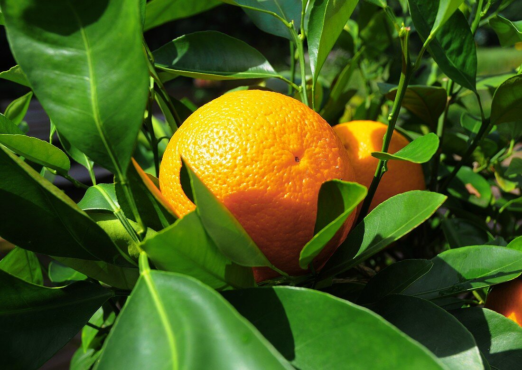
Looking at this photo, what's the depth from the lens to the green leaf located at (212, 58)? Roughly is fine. The green leaf located at (212, 58) sits about 38 cm away.
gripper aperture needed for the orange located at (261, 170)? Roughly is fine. 8 cm, roughly.
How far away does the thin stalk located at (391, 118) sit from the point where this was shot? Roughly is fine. Depth: 30 cm.
